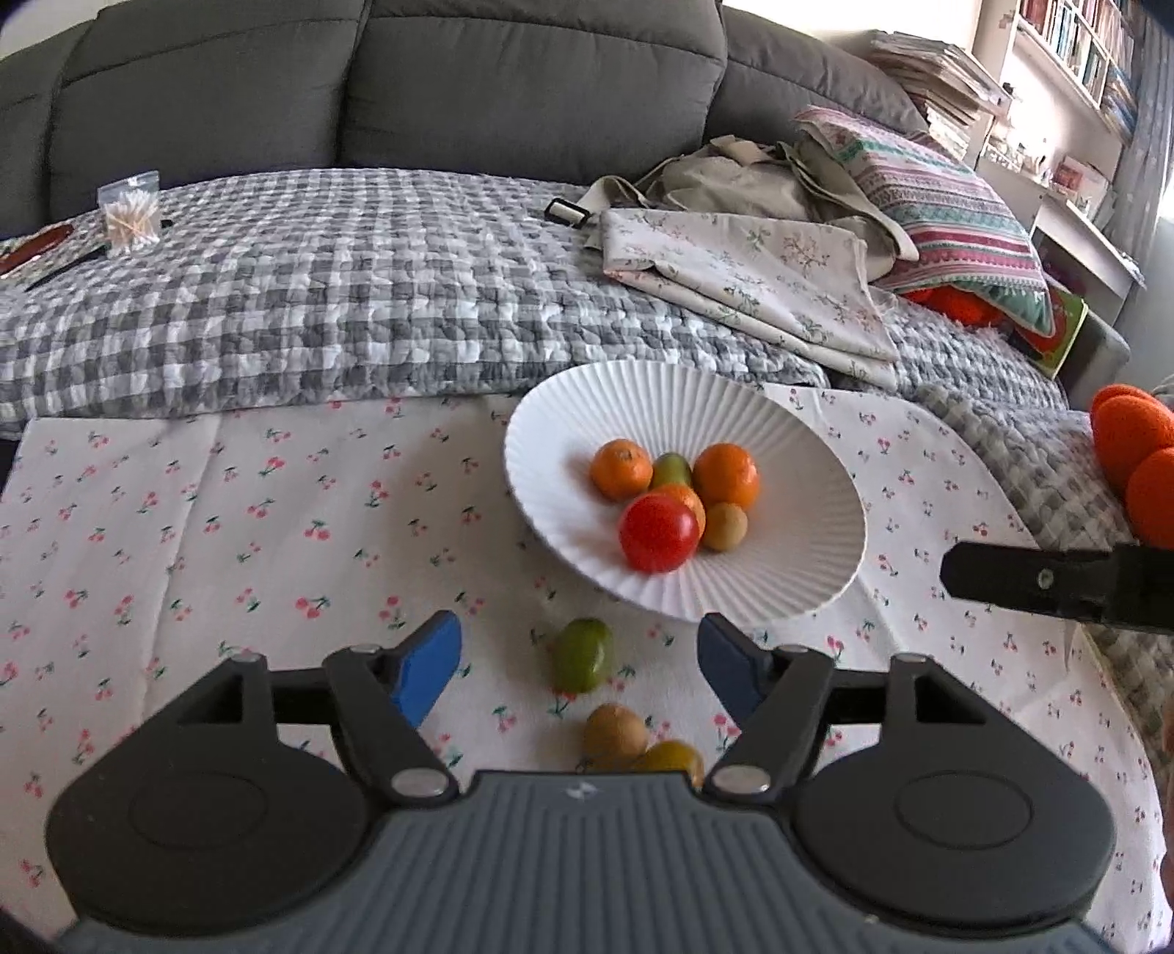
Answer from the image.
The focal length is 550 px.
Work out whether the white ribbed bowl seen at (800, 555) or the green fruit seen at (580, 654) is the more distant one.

The white ribbed bowl

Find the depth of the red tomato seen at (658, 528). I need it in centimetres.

24.8 centimetres

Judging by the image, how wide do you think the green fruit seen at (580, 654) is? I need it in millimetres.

26 millimetres

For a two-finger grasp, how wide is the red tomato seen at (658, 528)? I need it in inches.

1.5 inches

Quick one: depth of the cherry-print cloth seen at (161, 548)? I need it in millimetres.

241 millimetres

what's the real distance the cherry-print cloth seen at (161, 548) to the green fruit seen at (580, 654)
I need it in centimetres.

24.0 centimetres

